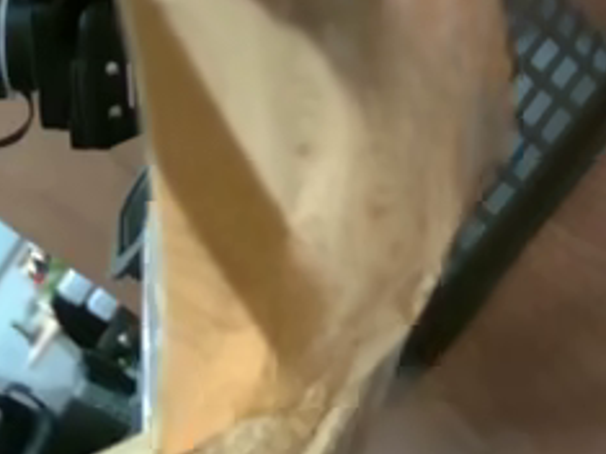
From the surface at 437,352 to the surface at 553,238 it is 0.138 m.
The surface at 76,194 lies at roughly 0.959 m from the camera.
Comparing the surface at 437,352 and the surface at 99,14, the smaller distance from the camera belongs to the surface at 99,14.
